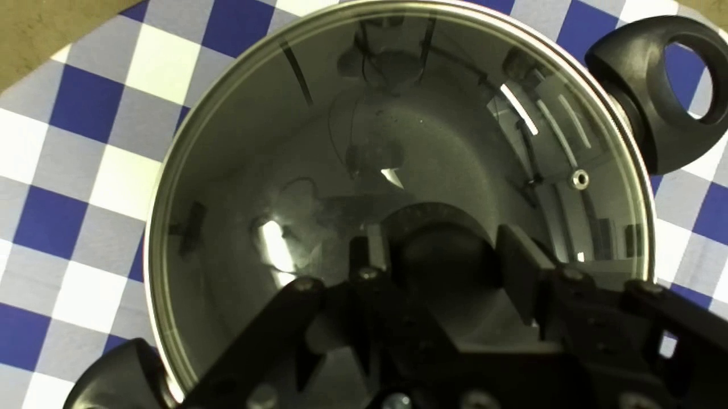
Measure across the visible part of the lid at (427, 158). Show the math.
True size ≈ 22.7 cm
Edges: (150, 224), (614, 114)
Size in the image = √((614 - 150)² + (224 - 114)²) = 477 px
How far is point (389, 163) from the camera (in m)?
0.287
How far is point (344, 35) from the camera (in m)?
0.216
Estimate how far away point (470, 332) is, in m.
0.155
